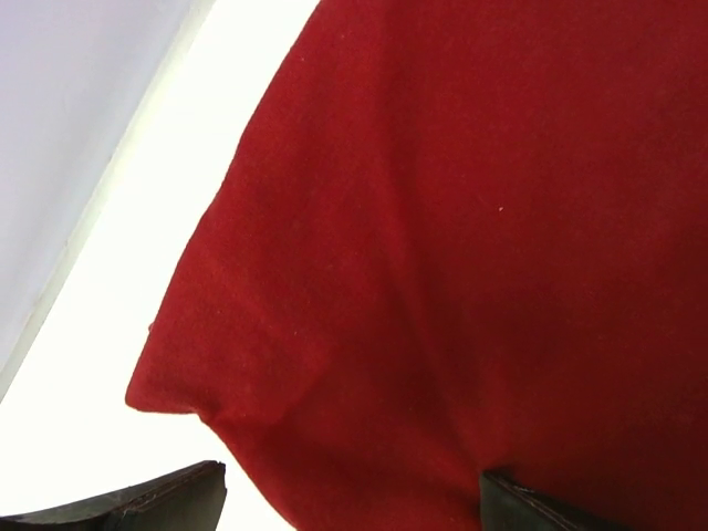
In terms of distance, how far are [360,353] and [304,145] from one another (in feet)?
0.242

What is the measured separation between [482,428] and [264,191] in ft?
0.352

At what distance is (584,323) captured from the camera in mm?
117

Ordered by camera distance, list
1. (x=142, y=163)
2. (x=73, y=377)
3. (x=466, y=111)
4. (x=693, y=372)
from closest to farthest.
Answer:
1. (x=693, y=372)
2. (x=466, y=111)
3. (x=142, y=163)
4. (x=73, y=377)

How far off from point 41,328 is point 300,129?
0.264 m

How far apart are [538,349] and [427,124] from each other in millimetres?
74

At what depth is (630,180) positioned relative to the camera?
112mm

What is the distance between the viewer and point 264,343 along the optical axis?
0.528 ft

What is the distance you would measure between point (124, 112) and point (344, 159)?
5.66 inches

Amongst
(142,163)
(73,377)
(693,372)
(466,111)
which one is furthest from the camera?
(73,377)

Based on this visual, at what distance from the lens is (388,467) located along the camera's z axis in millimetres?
141

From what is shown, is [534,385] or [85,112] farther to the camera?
[85,112]

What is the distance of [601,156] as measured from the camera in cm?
11.5

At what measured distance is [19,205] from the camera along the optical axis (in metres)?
0.291

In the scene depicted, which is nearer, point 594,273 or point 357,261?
point 594,273

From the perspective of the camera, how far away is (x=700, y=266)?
10.6 cm

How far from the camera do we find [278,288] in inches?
6.19

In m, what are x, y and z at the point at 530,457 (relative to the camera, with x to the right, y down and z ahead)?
(0.051, 0.055, 0.123)

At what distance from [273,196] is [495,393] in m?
0.098

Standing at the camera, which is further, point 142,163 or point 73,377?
point 73,377

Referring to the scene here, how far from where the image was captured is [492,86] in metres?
0.125

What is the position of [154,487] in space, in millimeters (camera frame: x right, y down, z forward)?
(-46, 52, 99)

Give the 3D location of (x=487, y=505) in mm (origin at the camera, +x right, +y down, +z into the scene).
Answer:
(37, 66, 118)
